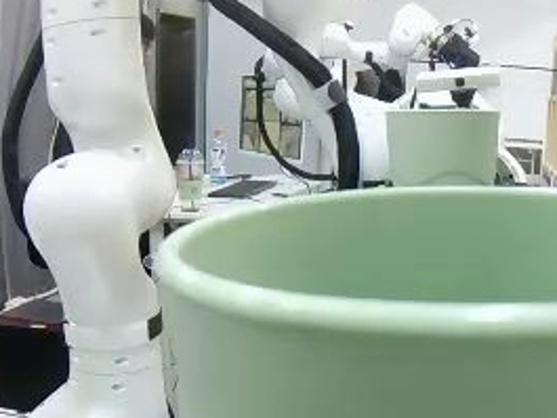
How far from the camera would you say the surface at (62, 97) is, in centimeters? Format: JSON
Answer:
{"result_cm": 82.7}
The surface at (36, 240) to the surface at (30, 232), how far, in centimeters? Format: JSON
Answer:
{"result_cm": 1.2}
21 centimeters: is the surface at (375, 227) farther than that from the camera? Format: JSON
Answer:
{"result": false}
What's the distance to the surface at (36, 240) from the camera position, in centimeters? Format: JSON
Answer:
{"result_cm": 79.1}
